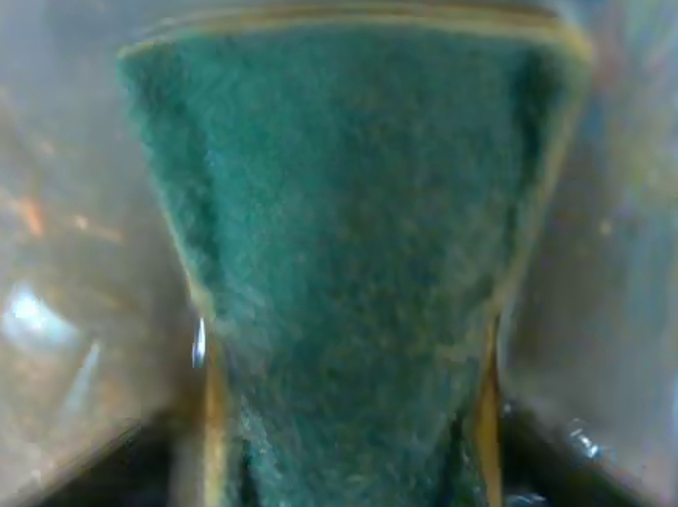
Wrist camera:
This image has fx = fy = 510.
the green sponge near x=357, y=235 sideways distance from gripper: Right 0.3cm
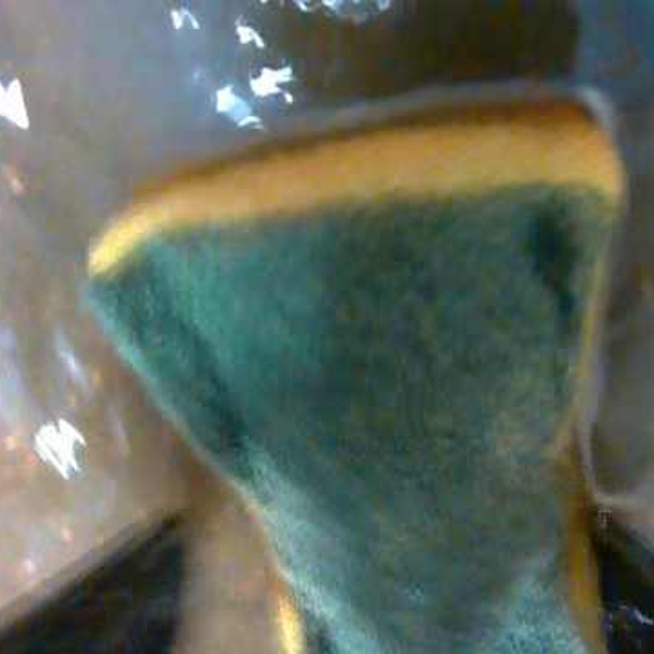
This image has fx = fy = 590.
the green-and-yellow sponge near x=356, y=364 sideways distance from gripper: Left 0.4cm
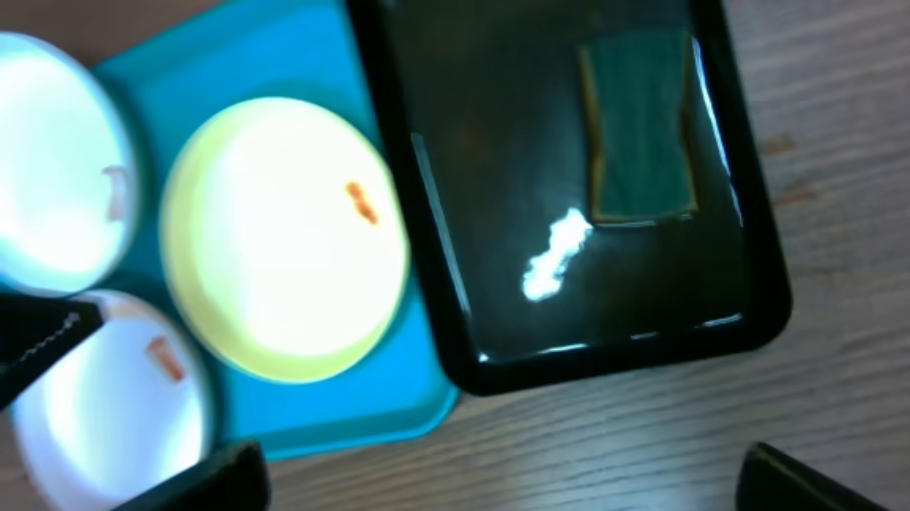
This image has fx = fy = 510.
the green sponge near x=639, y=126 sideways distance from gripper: Right 7.0cm
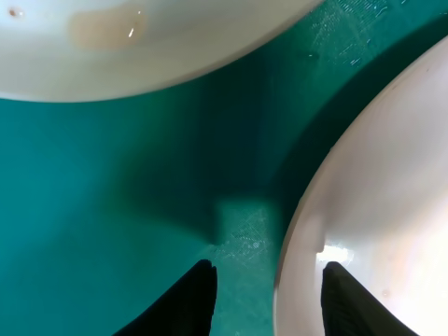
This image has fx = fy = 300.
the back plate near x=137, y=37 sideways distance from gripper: Left 3.4cm
